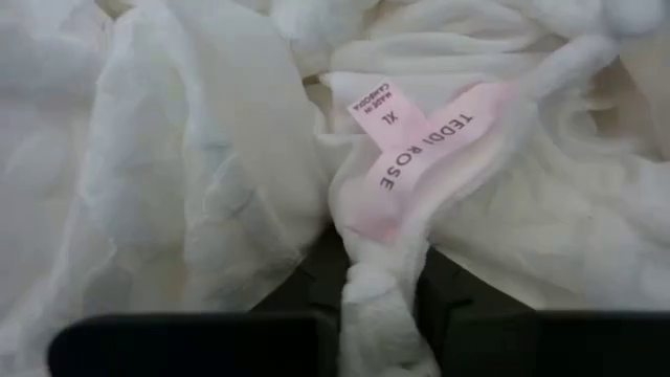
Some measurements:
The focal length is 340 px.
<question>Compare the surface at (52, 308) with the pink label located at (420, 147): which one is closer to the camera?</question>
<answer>the surface at (52, 308)</answer>
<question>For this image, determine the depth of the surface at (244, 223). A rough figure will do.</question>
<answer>8 centimetres</answer>
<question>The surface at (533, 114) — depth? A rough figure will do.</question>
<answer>11 centimetres</answer>
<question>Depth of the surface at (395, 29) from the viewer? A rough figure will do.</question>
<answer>13 centimetres</answer>
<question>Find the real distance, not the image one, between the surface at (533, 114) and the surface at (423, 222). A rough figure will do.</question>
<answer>6 centimetres</answer>
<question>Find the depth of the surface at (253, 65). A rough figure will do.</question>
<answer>10 centimetres</answer>
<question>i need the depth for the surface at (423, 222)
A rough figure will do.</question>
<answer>9 centimetres</answer>
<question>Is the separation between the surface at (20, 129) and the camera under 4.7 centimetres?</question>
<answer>nope</answer>
